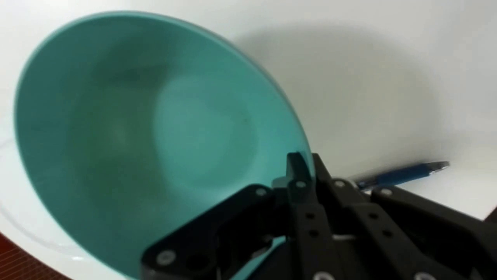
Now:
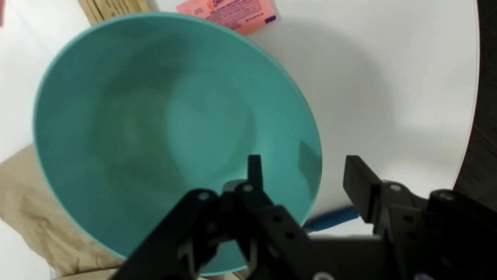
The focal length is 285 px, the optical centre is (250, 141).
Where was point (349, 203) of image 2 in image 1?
[421, 159]
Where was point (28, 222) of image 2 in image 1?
hidden
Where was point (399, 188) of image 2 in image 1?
on the gripper
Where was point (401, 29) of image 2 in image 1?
out of view
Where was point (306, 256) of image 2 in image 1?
on the gripper
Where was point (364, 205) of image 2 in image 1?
on the gripper
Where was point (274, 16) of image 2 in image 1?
out of view
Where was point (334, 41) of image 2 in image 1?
out of view
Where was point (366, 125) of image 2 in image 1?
[454, 75]
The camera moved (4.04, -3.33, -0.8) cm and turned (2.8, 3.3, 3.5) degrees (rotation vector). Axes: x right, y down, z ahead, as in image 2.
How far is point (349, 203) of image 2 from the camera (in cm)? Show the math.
Match in image 1: (421, 159)
Lens distortion: small
With the camera's turn undone = (421, 159) rotated by (-2.8, -3.3, -3.5) degrees = (401, 163)
Disparity in x = 401 - 349 = 52 px
Pixels from centre = 401 - 250 = 151 px
Depth = (focal length * move right - pixels from centre * move ahead) / disparity = (285 * 4.04 - 151 * (-0.8)) / 52 = (1151.4 - (-120.8)) / 52 = 1272.2 / 52 = 24.5 cm
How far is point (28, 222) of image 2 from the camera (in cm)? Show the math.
Match in image 1: hidden, so can't triangulate
Estimated depth: about 26.6 cm
